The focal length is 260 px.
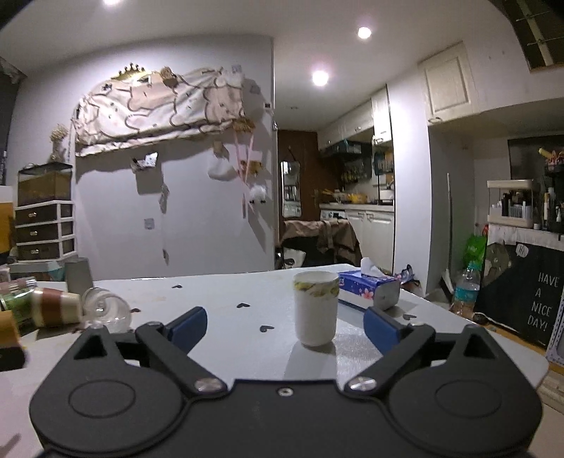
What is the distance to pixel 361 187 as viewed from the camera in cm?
326.5

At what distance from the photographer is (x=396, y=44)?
1216mm

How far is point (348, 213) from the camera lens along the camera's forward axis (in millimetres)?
2798

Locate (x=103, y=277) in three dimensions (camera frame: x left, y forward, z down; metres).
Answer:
(1.010, 1.177, 0.182)

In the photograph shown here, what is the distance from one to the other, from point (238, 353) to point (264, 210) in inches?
42.21

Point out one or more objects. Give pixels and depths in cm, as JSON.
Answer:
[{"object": "tissue box", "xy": [366, 283], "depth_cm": 45.6}, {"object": "upright white cup", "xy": [315, 307], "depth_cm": 34.1}]

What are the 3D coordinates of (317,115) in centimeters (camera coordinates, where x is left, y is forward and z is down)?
(-34.1, 279.1, -149.9)

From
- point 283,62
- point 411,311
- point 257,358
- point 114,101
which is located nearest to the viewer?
point 257,358

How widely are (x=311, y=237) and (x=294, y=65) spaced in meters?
1.302

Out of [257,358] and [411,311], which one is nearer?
[257,358]

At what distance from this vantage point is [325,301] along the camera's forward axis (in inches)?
13.37

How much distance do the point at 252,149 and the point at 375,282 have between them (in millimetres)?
1065

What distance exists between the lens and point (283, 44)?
132.5 cm

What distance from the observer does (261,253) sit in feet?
4.559

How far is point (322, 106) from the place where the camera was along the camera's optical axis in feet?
8.172

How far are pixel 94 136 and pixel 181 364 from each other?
150.4cm

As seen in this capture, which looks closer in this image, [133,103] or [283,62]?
[133,103]

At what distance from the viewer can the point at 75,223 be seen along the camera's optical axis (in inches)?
43.05
